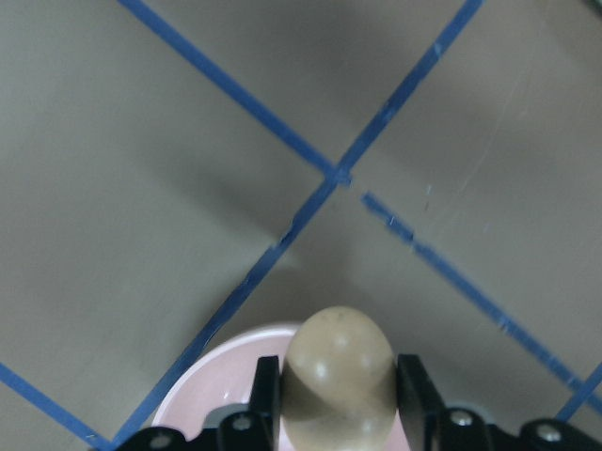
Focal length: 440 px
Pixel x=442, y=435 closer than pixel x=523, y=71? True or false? true
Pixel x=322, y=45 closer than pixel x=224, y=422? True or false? false
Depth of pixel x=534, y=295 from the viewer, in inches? 12.1
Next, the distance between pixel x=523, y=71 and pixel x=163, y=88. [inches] 9.5
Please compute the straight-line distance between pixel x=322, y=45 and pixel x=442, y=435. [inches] 9.8
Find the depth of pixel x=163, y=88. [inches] 11.1
